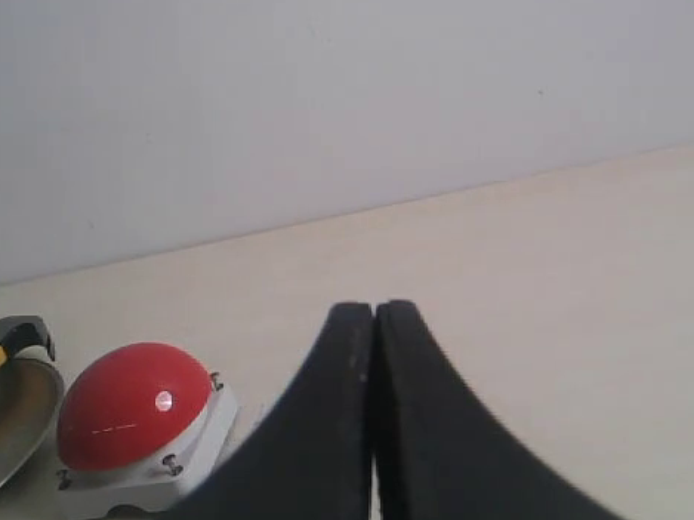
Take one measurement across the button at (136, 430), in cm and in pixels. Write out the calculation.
True size ≈ 9.9 cm
Endpoints: (54, 435), (233, 426)
Size in pixels = √((233 - 54)² + (435 - 426)²) = 179 px
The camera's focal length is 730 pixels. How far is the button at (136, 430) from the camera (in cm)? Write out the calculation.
Depth = focal length × true size / size in pixels = 730 × 9.9 / 179 = 40.4 cm
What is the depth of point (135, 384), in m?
0.410
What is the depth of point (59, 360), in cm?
58.0
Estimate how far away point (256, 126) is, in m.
0.675
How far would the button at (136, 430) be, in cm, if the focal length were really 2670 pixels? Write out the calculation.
Depth = focal length × true size / size in pixels = 2670 × 9.9 / 179 = 147.7 cm
